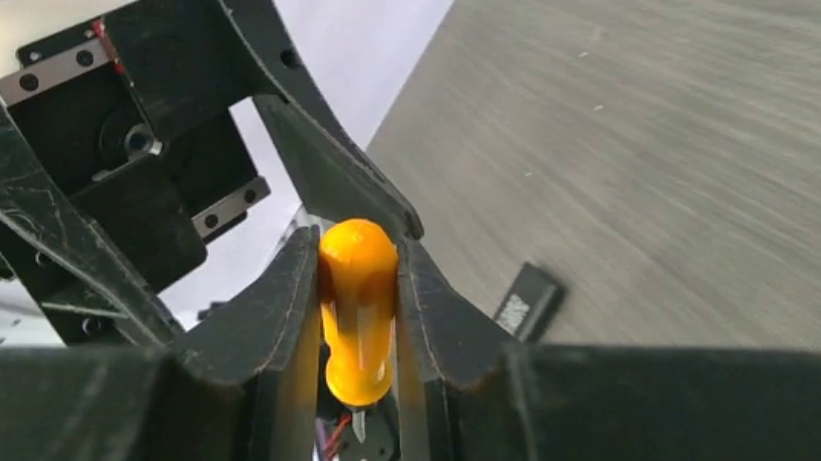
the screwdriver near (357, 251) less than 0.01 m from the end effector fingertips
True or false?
false
